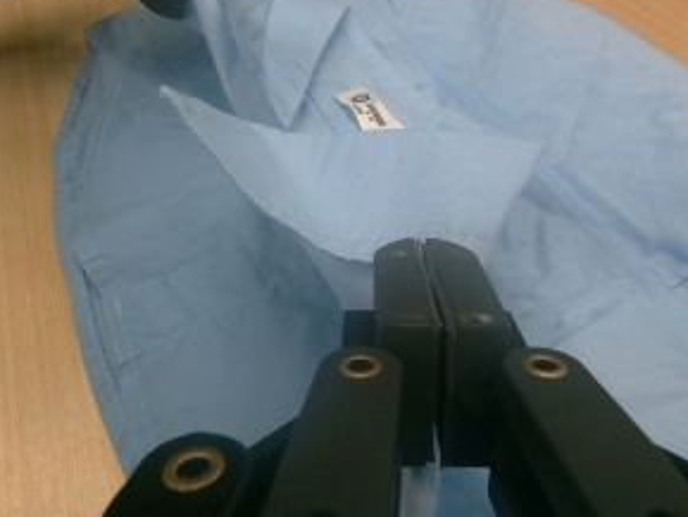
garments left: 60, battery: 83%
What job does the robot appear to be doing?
It appears to be handling a piece of clothing, perhaps to fold or straighten it.
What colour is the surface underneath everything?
Light brown
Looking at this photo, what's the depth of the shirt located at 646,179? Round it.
19 centimeters
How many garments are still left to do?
There are 60 garments left.
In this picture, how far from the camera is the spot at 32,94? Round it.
28 centimeters
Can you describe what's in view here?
A light blue garment with a collar and a small white label lies spread out on a wooden surface. A black gripper with brass-coloured rings at its joints reaches in from the bottom, its jaws together at the edge of the fabric. Another dark object is just visible at the top edge.
